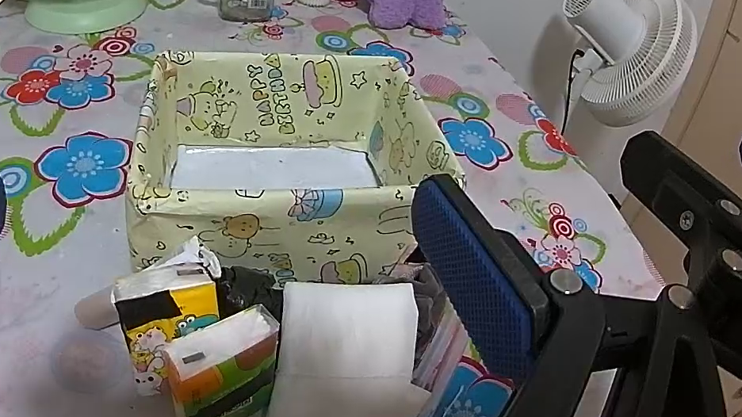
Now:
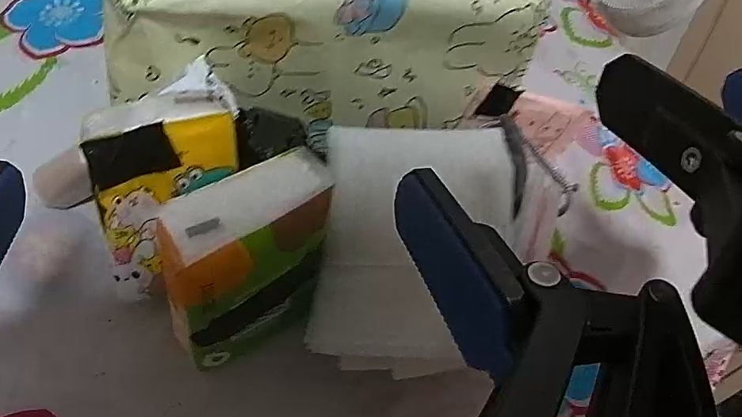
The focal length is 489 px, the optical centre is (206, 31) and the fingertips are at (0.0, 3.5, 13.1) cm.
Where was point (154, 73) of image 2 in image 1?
[161, 245]
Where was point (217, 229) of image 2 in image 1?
[202, 359]
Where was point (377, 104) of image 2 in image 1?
[327, 259]
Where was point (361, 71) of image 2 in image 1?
[311, 241]
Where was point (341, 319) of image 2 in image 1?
[288, 409]
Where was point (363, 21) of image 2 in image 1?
[310, 213]
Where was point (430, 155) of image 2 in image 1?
[353, 306]
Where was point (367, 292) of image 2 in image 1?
[305, 393]
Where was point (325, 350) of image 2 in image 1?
out of view
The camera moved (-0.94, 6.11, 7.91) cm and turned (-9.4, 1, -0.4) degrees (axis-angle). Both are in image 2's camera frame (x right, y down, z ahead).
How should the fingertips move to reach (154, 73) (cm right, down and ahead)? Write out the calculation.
In image 1: (161, 245)
Lens distortion: too large to triangulate
Estimated depth ≈ 20.0 cm
Right of the camera = (x - centre x) * depth / focal length = (154 - 206) * 20.0 / 489 = -2.1 cm
Down from the camera = (y - centre y) * depth / focal length = (73 - 31) * 20.0 / 489 = 1.7 cm
Offset = (right, down, depth) - fingertips = (-2.1, 1.7, 20.0) - (0.0, 3.5, 13.1) = (-2.1, -1.8, 6.9) cm
Between the fingers? no
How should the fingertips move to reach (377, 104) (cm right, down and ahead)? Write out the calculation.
In image 1: (327, 259)
Lens distortion: too large to triangulate
Estimated depth ≈ 21.0 cm
Right of the camera ≈ 7.7 cm
Down from the camera ≈ 3.3 cm
Offset = (right, down, depth) - fingertips = (7.7, 3.3, 21.0) - (0.0, 3.5, 13.1) = (7.7, -0.2, 7.9) cm
Between the fingers? no
